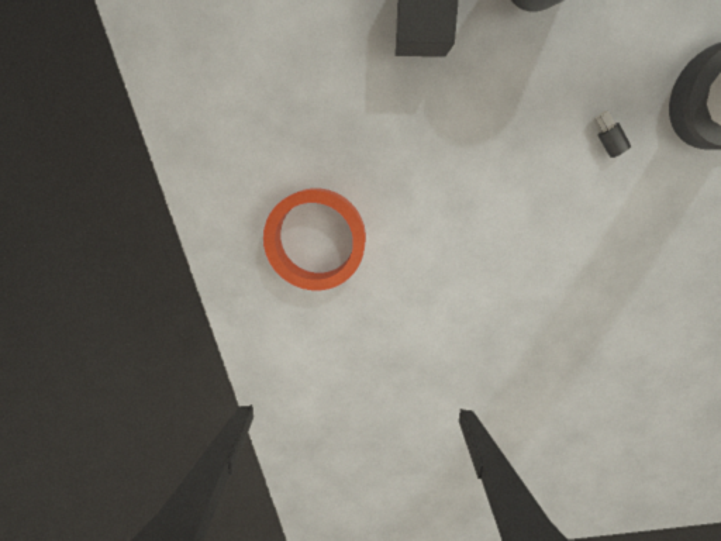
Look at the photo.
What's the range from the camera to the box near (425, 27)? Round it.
12 inches

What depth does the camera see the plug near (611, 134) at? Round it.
13 inches

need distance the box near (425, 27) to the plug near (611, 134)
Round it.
7 inches

